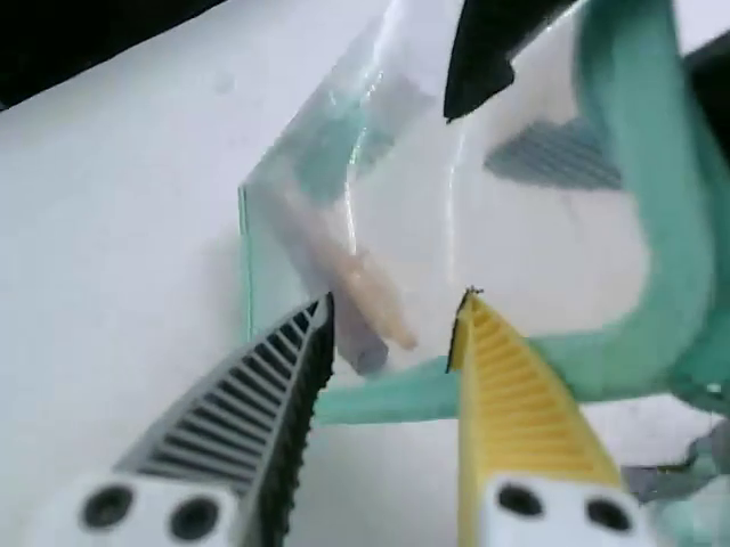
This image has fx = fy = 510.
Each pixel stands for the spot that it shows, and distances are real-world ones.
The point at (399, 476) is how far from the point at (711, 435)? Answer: Close to 138 millimeters.
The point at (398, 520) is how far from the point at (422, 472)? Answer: Close to 23 millimeters.
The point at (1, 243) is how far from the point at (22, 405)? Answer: Close to 128 millimeters.
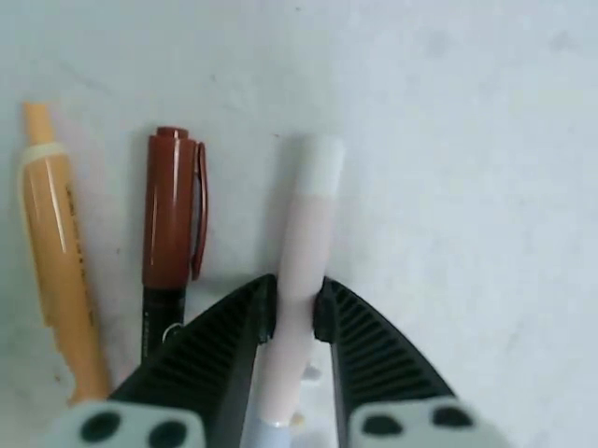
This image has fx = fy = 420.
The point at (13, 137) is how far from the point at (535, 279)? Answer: Close to 162 millimeters.
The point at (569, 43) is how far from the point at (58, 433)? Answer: Close to 156 millimeters.
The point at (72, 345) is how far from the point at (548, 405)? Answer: Close to 158 millimeters.
